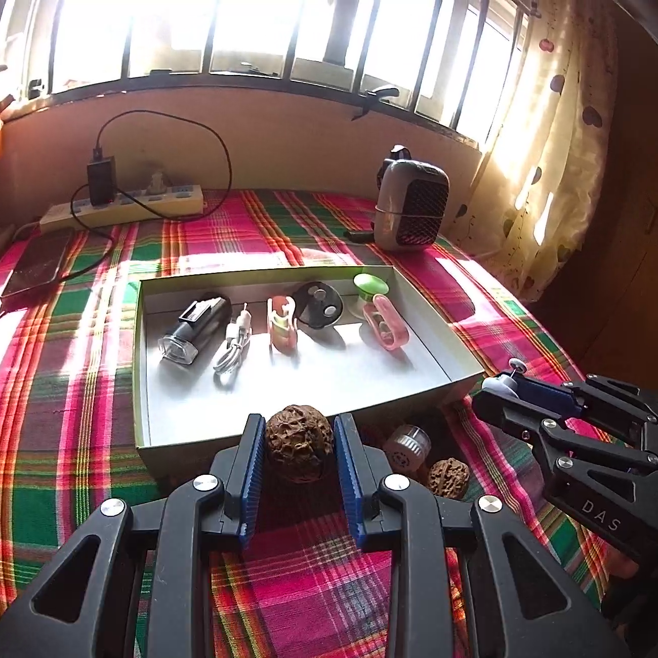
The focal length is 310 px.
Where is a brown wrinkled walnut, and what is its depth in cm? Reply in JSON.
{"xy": [298, 447], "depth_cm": 10.6}
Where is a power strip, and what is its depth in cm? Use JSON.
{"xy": [121, 207], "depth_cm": 35.7}
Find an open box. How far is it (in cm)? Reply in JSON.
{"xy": [425, 348], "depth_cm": 27.4}
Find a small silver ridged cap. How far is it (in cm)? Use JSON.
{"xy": [408, 446], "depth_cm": 16.9}
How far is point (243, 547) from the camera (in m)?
0.066
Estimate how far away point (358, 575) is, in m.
0.133
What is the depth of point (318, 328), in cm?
25.9
